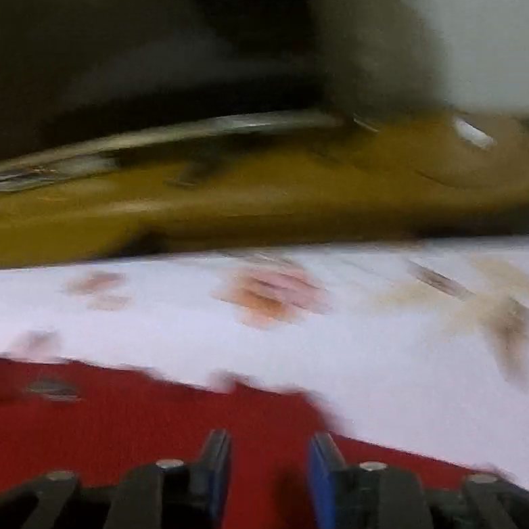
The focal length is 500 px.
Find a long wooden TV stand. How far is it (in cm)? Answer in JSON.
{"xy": [400, 179], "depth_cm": 64.1}
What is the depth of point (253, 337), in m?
0.293
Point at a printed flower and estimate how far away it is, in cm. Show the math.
Location: (272, 289)
Opposite edges: (235, 304), (312, 278)
Apparent size = √((312 - 235)² + (304 - 278)²) = 81 px
Actual size ≈ 5.5 cm
Depth = focal length · actual size / apparent size = 500 · 5.5 / 81 = 34.0 cm
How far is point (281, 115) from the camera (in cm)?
73.1
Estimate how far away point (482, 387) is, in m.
0.234
